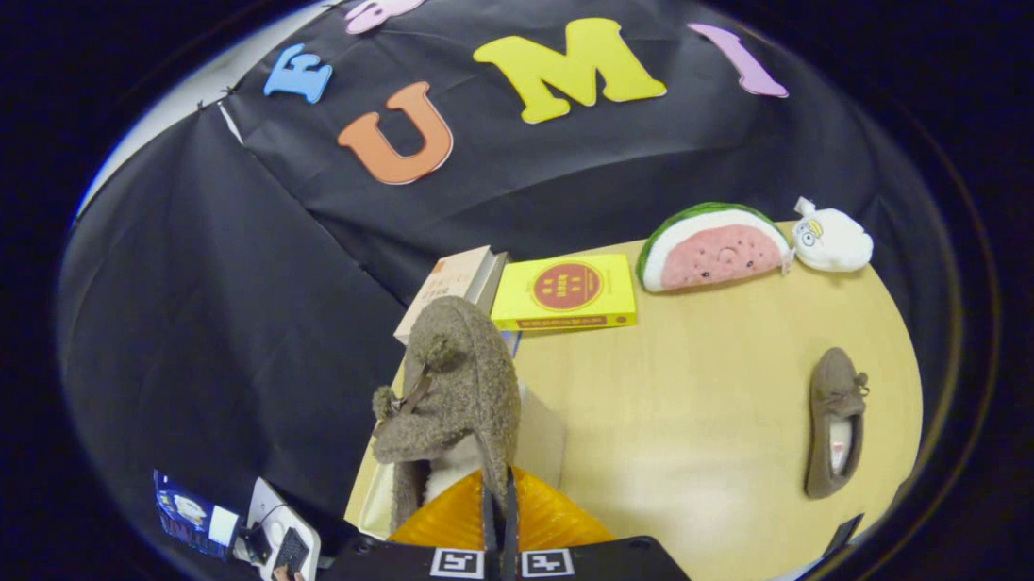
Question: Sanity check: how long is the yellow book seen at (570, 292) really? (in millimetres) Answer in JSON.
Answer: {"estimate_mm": 265}

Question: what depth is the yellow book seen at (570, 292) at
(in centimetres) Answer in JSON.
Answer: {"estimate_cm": 54.8}

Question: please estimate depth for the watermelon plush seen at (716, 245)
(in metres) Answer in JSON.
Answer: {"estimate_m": 0.399}

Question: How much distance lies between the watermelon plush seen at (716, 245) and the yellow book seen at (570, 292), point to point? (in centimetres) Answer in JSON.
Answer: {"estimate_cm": 28.9}

